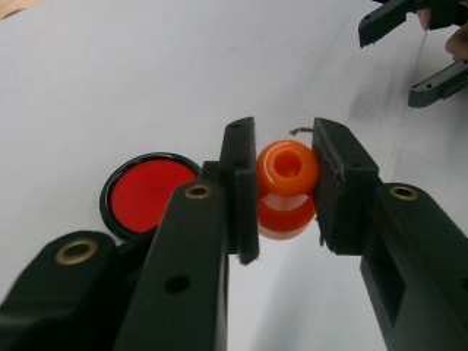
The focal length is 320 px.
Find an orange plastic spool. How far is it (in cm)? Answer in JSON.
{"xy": [285, 160], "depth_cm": 10.5}
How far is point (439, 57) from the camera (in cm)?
35.5
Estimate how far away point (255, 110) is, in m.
0.275
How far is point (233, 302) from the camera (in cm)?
18.3
